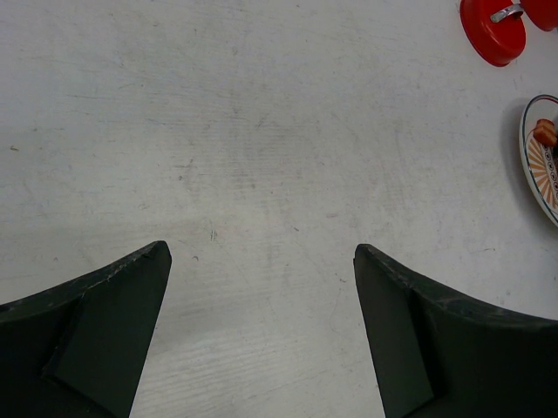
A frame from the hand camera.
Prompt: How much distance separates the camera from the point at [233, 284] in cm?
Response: 24

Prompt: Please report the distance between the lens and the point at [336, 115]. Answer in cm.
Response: 31

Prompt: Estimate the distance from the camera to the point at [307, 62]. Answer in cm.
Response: 31

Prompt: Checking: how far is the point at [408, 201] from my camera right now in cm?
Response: 33

